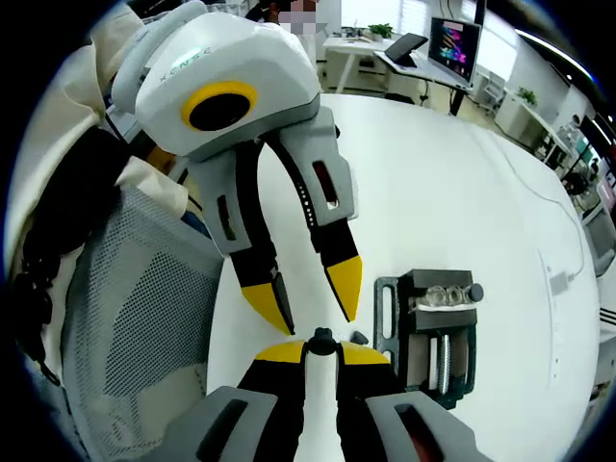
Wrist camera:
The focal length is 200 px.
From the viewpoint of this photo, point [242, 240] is 11.2 centimetres away.
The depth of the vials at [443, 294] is 16.5 centimetres.
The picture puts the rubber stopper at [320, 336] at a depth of 12.0 centimetres.
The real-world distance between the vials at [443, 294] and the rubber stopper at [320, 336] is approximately 12.7 centimetres.
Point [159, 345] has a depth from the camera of 16.3 centimetres.
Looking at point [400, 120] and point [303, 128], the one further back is point [400, 120].
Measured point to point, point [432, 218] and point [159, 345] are 39.6 centimetres apart.
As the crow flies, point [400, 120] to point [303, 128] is 42.2 centimetres.
